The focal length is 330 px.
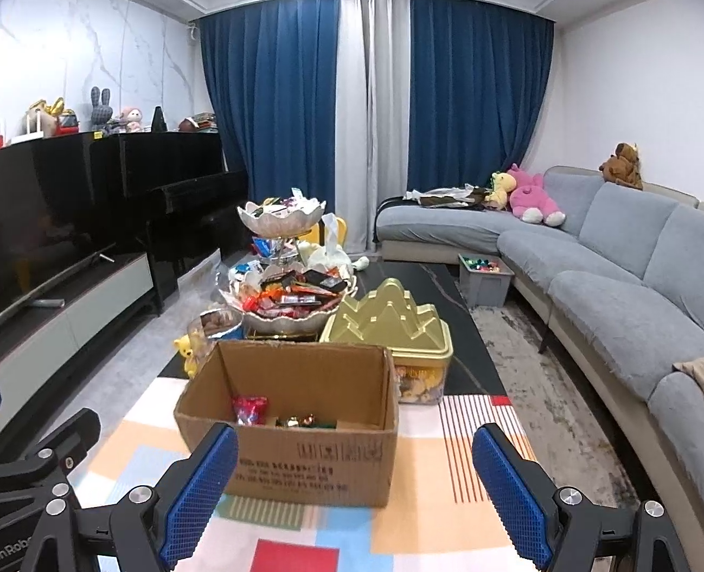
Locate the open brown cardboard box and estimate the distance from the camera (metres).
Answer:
[307,460], 0.295 metres

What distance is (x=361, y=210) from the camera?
2624mm

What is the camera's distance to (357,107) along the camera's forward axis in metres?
2.345

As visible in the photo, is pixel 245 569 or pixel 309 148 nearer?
pixel 245 569

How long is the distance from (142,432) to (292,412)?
0.268 m

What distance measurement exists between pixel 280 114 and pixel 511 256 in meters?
2.001

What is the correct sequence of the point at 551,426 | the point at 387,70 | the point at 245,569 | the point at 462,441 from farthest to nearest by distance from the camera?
the point at 387,70
the point at 551,426
the point at 462,441
the point at 245,569

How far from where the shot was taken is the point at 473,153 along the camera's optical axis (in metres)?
2.484

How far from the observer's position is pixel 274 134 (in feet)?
8.023

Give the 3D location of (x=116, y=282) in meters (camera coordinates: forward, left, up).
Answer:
(1.341, 1.143, 0.058)

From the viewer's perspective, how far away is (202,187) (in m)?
1.920

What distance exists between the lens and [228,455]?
10.1cm

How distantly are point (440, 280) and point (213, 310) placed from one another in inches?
28.25

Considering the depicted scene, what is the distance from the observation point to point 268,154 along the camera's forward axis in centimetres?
251.2

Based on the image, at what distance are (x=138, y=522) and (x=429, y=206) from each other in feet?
7.173

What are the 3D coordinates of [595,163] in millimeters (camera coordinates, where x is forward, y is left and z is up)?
(1891, -1785, 988)

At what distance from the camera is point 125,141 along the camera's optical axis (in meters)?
1.446

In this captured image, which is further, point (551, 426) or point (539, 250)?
point (539, 250)
